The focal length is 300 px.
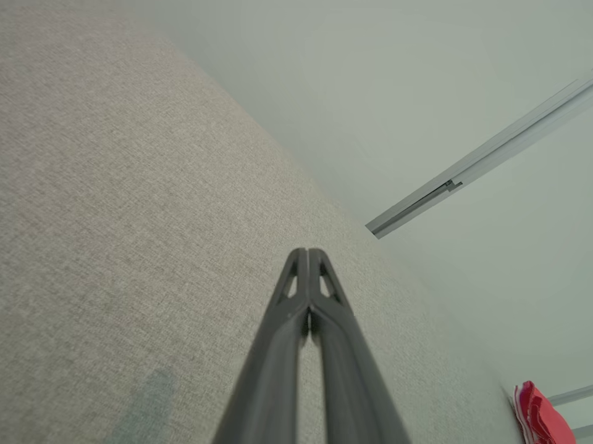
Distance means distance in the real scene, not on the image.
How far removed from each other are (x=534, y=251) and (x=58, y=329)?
974 mm

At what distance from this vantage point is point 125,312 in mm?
158

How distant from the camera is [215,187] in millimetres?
262

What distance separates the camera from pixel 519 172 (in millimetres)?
674

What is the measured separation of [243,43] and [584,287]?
1092 millimetres

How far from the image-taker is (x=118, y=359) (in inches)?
5.70

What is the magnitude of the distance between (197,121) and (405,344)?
0.324 metres

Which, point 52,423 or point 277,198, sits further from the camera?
point 277,198

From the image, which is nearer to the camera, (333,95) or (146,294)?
(146,294)

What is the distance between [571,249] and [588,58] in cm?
47.0

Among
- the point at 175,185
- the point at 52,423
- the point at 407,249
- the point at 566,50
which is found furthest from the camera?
the point at 407,249

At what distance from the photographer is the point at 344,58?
62.3 centimetres

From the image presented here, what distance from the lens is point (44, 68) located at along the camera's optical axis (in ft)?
0.708

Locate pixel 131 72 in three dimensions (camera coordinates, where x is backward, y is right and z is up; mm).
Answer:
(-282, -148, 135)

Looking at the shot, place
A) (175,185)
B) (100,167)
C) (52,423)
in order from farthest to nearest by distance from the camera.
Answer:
(175,185) → (100,167) → (52,423)

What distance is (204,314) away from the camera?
0.186 meters

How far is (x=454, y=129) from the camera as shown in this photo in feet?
2.139

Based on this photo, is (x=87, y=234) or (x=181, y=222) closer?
(x=87, y=234)

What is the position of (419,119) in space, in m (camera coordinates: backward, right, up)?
(-0.656, 0.271, 0.225)

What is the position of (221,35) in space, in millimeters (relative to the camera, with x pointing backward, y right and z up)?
(-643, -154, 386)

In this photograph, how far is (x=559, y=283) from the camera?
0.791 m

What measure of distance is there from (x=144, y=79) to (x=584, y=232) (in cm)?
98.1

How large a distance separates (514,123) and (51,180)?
2.550 ft
